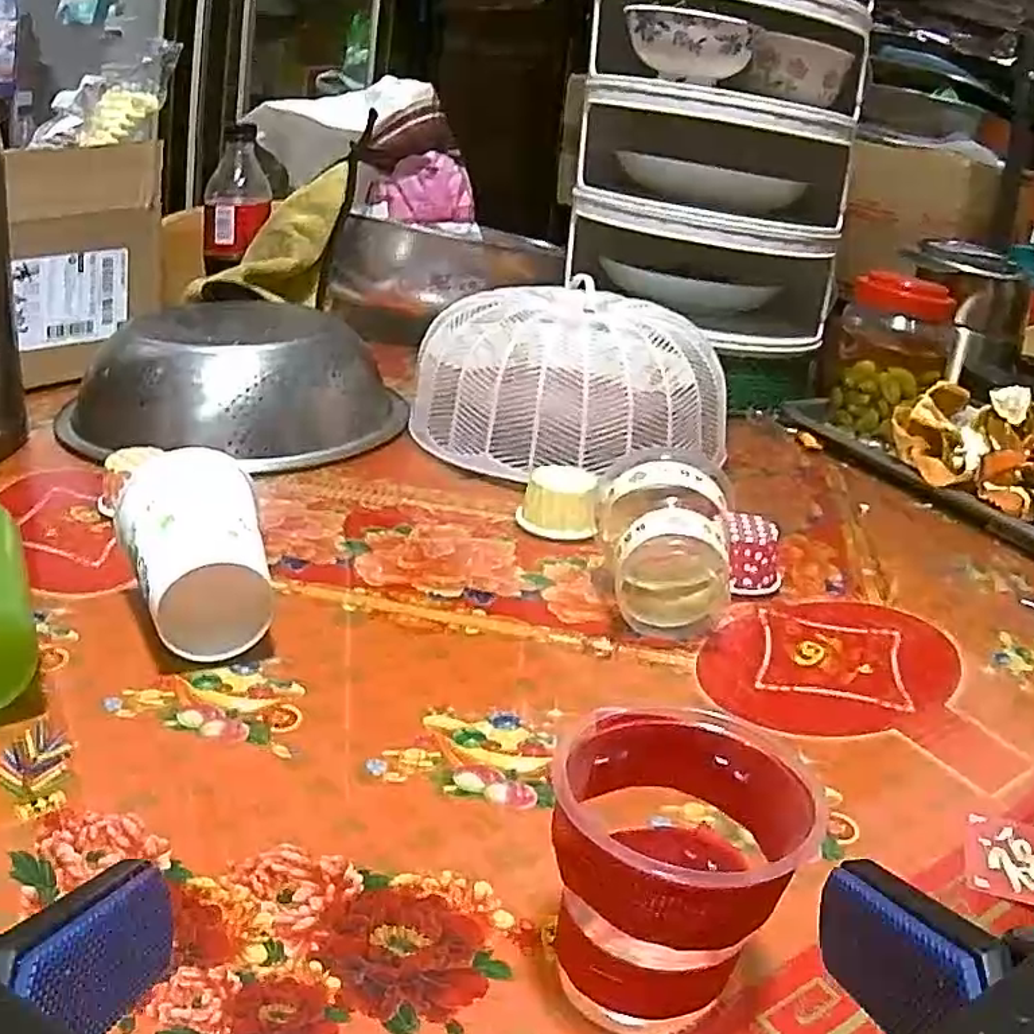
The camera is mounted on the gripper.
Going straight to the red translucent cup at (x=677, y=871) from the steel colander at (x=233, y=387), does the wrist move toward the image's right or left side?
Right.
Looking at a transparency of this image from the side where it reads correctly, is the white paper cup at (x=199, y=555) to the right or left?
Left.
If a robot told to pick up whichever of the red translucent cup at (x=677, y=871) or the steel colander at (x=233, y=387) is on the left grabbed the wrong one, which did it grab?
The red translucent cup.
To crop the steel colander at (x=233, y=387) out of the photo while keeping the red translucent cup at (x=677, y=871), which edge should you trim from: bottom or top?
Top.
